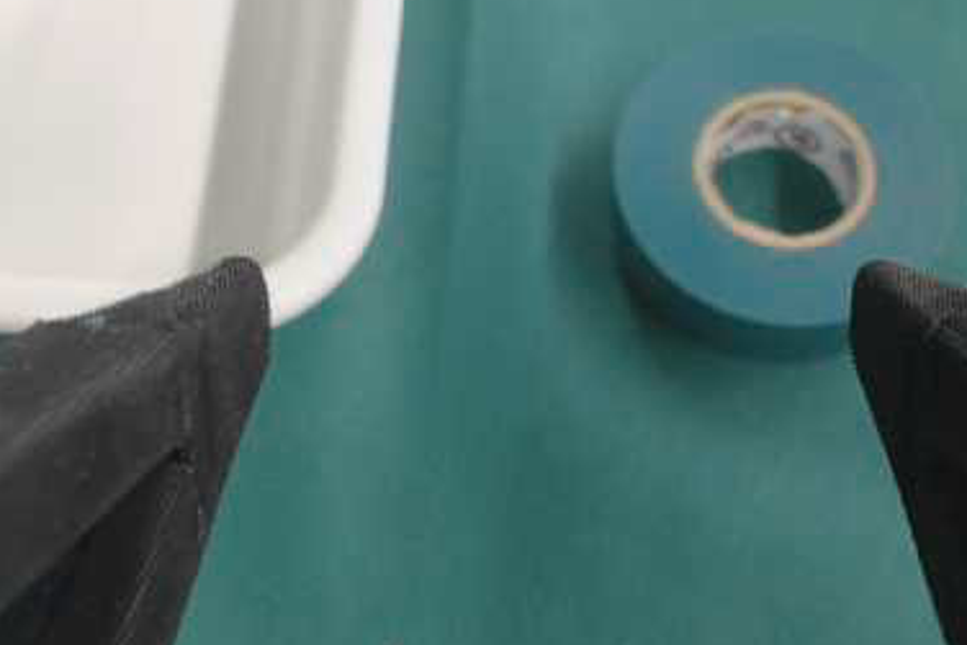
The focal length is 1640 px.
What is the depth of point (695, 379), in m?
0.33
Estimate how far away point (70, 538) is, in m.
0.12
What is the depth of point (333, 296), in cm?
33.6
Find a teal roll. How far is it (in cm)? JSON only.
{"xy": [749, 286], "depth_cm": 32.0}
